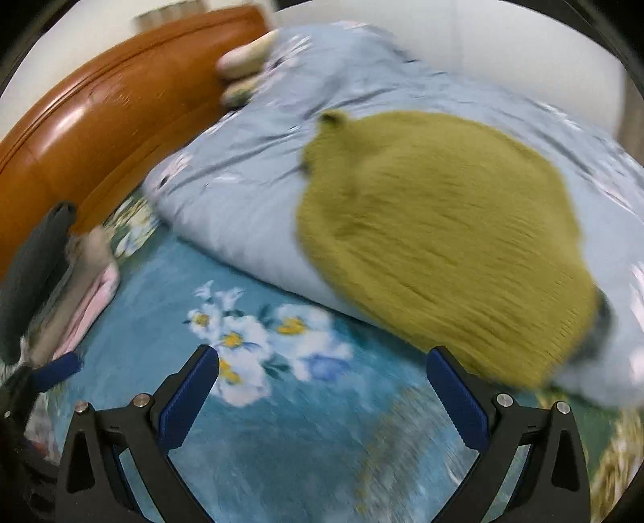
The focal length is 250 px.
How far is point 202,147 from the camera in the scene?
18.23 inches

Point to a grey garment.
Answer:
(601, 321)

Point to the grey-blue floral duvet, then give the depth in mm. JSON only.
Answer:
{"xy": [250, 201], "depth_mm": 338}

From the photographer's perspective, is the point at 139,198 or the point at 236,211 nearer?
the point at 236,211

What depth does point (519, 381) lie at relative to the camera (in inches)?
5.08

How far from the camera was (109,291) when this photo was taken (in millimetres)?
363

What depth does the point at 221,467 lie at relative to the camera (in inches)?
7.36

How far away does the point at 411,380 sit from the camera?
209mm

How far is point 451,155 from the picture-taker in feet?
0.67

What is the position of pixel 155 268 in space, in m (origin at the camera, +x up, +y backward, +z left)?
(0.015, -0.392, 0.311)

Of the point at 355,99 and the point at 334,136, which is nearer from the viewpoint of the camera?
the point at 334,136

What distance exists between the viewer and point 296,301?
0.29m

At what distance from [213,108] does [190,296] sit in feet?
3.12

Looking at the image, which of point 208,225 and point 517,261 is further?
point 208,225

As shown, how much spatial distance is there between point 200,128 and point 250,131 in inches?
25.01

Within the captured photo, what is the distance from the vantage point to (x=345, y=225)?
247 mm

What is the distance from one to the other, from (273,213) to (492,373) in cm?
30.0

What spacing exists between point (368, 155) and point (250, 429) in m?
0.34

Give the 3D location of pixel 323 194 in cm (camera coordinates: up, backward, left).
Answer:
(9.2, -27.2, -0.3)

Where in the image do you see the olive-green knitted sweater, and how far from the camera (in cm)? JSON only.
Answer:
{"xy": [434, 241], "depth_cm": 19.3}
